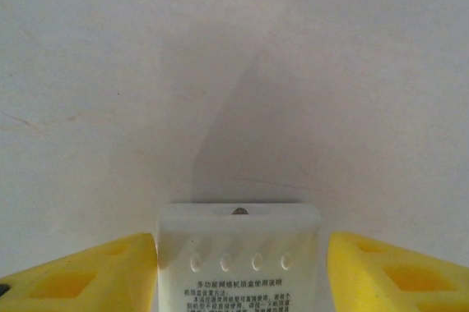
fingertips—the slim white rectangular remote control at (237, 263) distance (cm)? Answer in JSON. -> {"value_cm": 0.5}
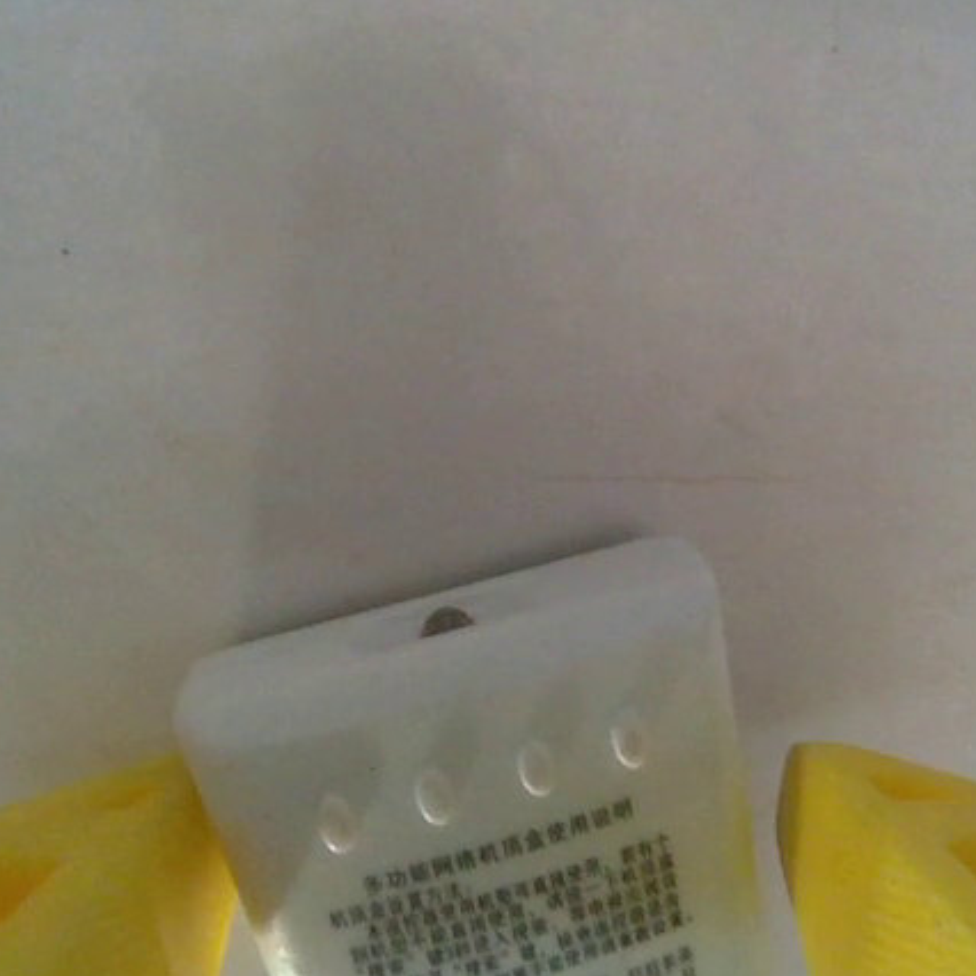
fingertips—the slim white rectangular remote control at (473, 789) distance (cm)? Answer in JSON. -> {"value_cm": 1.7}
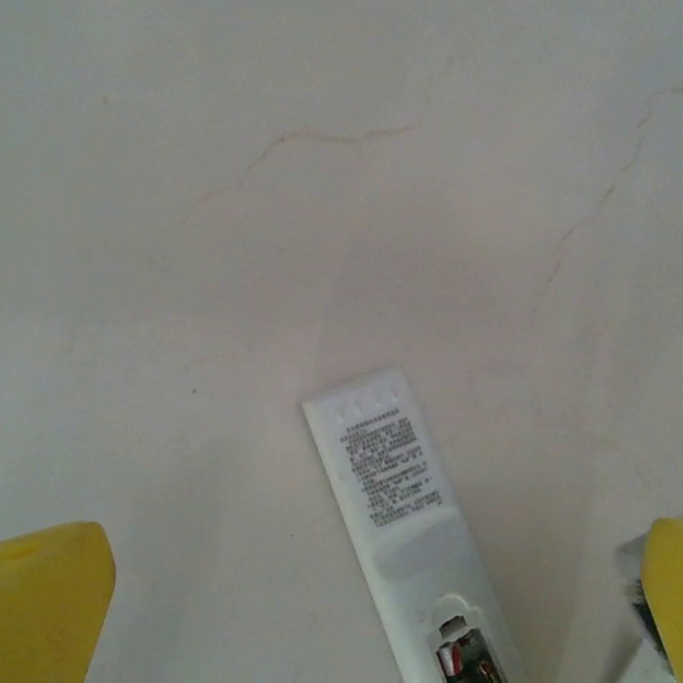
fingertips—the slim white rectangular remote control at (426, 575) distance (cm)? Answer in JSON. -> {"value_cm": 15.0}
